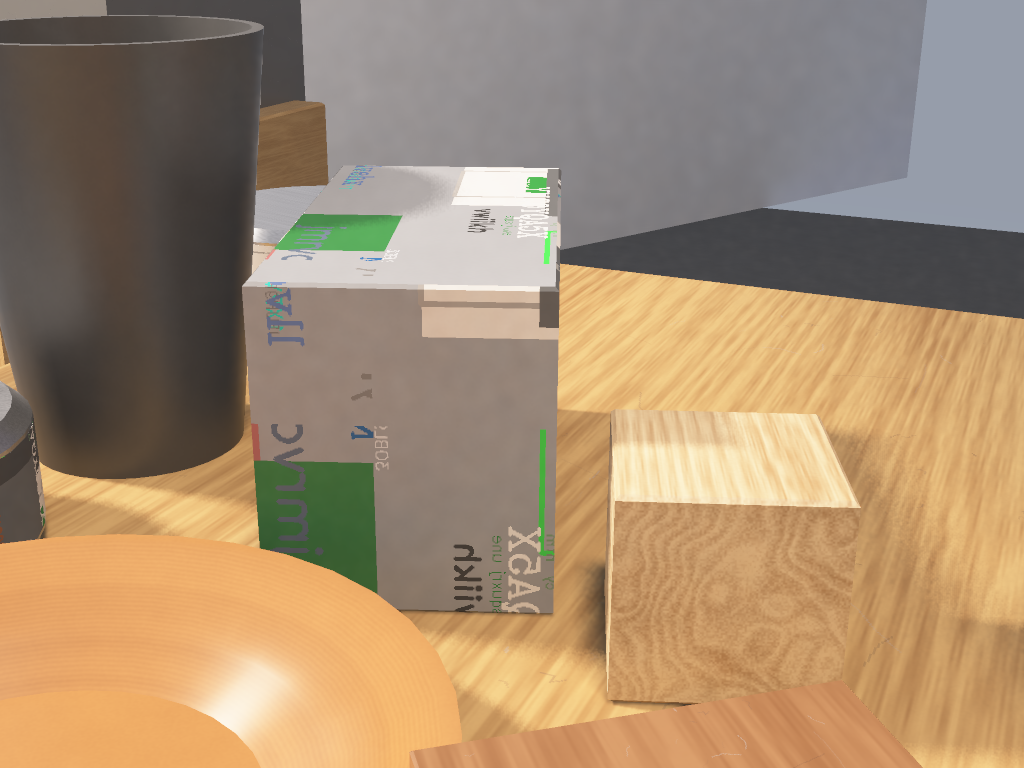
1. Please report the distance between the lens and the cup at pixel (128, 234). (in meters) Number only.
0.318
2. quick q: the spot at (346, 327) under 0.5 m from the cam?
Yes
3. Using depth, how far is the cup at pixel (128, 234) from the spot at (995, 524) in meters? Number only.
0.226
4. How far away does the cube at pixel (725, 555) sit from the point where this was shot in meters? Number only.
0.238
